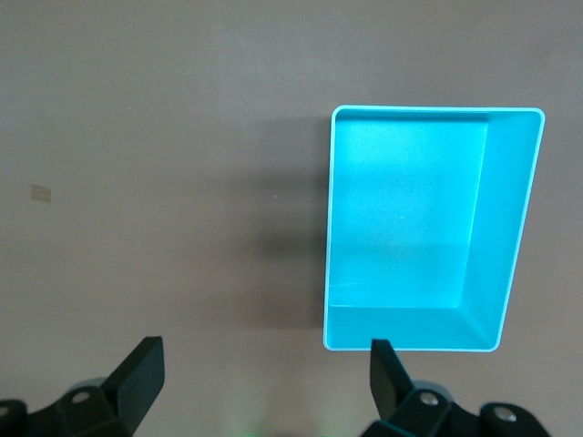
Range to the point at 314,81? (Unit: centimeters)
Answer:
47.9 cm
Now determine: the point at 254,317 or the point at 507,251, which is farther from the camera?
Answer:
the point at 254,317
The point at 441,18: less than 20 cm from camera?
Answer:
no
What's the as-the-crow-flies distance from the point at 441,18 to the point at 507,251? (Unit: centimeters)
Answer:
31.6 cm
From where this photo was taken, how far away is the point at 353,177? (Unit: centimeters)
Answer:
51.5 cm
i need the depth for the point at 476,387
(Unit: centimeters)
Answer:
61.9 cm
